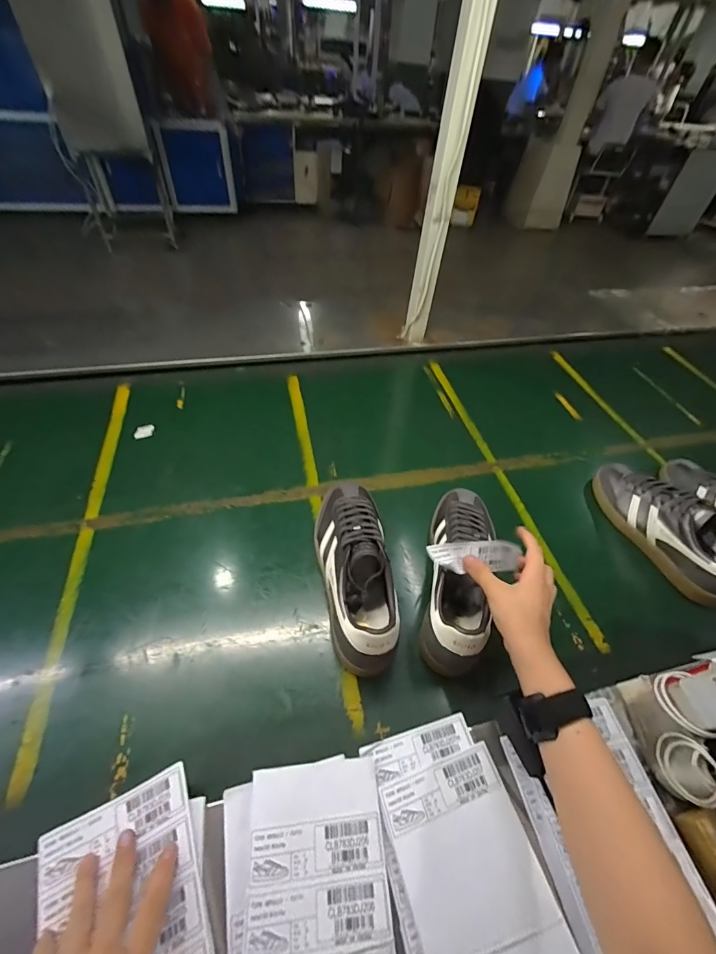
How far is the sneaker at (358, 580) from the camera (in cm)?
51.5
